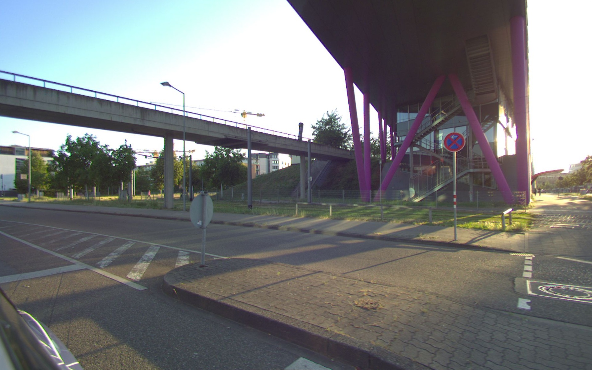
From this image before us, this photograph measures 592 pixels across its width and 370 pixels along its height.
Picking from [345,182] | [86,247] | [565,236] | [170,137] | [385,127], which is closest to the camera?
[86,247]

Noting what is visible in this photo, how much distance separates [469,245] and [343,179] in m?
32.6

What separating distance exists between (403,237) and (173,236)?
24.8 ft

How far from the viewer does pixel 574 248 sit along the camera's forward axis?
8109 mm

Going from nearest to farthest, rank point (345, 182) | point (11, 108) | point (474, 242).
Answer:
point (474, 242) < point (11, 108) < point (345, 182)

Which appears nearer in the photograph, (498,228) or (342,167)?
(498,228)

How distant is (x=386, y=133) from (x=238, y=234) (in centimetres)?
3867

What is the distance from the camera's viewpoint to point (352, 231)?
37.1 feet

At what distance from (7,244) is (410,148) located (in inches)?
1480

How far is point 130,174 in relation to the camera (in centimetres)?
3272

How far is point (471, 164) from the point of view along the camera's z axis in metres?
29.3

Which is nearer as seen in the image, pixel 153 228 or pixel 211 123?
pixel 153 228

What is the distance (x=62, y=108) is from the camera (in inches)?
707

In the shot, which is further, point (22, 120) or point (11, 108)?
point (22, 120)

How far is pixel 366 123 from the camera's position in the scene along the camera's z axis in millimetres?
33731

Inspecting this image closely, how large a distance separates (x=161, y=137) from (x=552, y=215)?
2618 cm

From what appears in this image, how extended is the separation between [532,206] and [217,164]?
35.2 m

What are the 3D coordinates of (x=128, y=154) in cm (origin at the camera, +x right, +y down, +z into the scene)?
(-1653, -293, 3121)

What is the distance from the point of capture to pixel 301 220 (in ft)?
49.3

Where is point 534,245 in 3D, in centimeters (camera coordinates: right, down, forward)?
(698, 171, 883)

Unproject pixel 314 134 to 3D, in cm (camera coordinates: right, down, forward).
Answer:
(426, -864, 5559)

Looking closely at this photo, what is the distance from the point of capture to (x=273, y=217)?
16.8 m

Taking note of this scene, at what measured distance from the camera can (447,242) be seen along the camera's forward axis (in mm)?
8969
